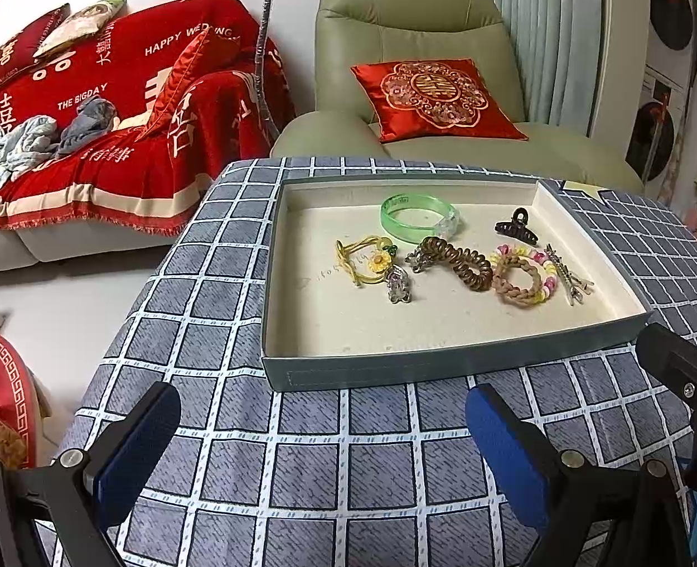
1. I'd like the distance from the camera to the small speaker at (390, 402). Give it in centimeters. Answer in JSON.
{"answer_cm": null}
2. What's the depth of the grey-green tray at (431, 365) in this frame in centimeters? Answer in JSON.
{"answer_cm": 18.5}
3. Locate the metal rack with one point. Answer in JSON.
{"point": null}
